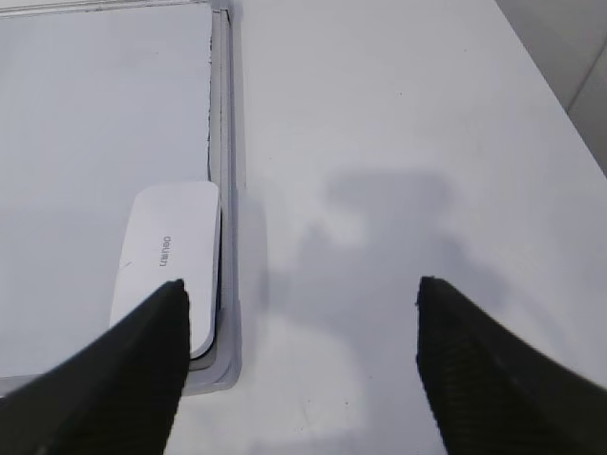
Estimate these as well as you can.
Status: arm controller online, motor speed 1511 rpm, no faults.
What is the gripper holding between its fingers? Nothing
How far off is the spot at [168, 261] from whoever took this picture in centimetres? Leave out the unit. 29.3
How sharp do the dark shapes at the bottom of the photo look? They look blurry and out of focus.
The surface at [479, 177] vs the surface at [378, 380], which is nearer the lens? surface at [378, 380]
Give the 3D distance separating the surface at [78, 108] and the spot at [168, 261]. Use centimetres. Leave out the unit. 21.5
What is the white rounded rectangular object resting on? It is resting on a flat, pale panel with a grey raised border.
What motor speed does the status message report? The reported motor speed is 1511 rpm.
